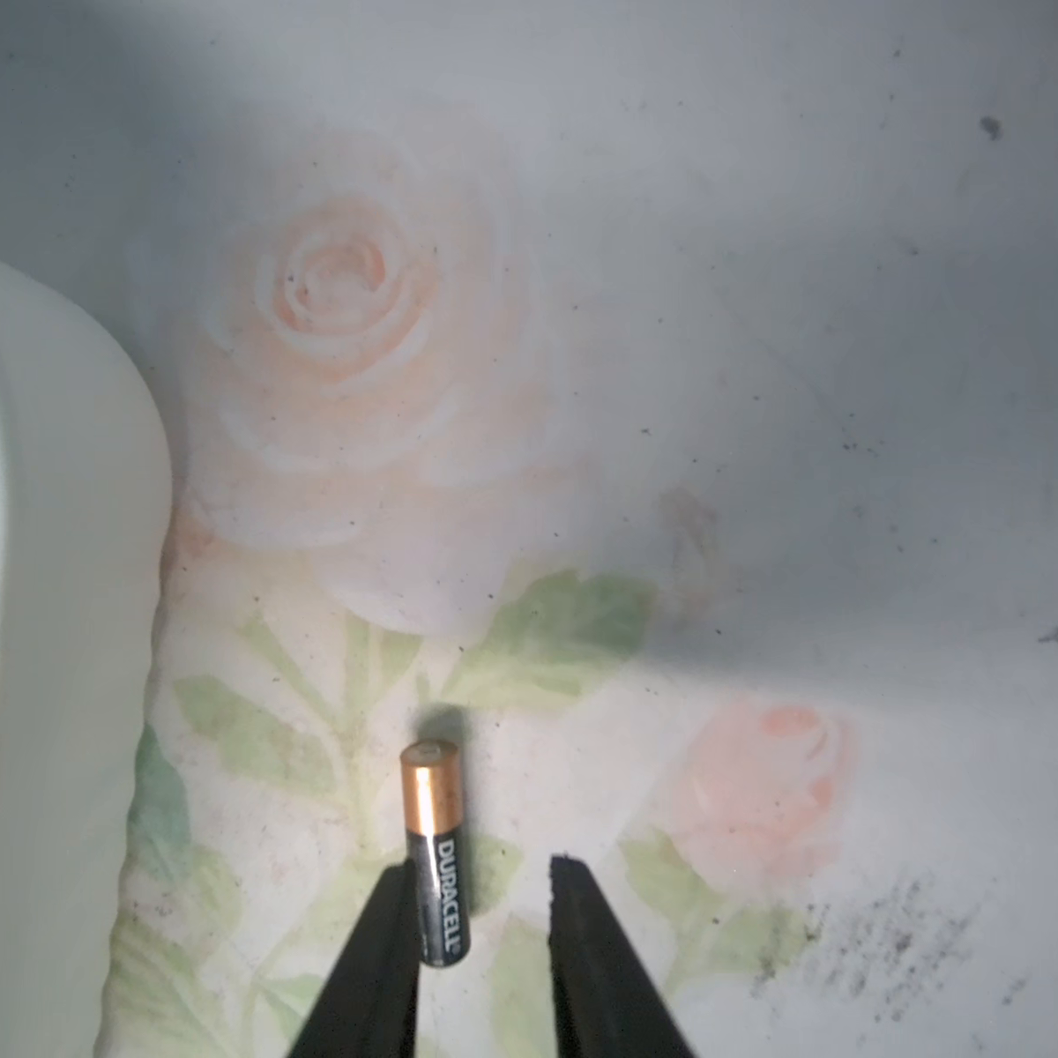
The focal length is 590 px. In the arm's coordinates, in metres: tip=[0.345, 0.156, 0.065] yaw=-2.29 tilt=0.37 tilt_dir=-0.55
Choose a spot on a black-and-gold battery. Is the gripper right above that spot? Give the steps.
Black-and-gold battery: at (435, 813)
Spot straight below the gripper: (481, 741)
Error right in the picture ≈ -0.010 m
Error up in the picture ≈ -0.011 m
Picture right, in the arm's axes = (cos(yaw), sin(yaw)) = (cos(-2.29), sin(-2.29)) = (-0.659, -0.752)
Picture up, in the arm's axes = (-sin(yaw), cos(yaw)) = (0.752, -0.659)
Move = error right × picture right + error up × picture up = -0.010 × (-0.659, -0.752) + (-0.011) × (0.752, -0.659) = (-0.002, 0.015) m
Target = tip + move = (0.345, 0.156) + (-0.002, 0.015) = (0.343, 0.171) m
Length of the move = √((-0.002)² + 0.015²) = 0.015 m
Lined up (within 0.02 m)? 0.015 < 0.02, so yes
